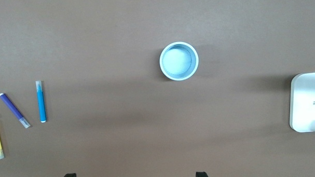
**Measure the gap from the fingertips to the blue cup near x=179, y=61. Report lengths in cm. A rough figure will do.**
44 cm

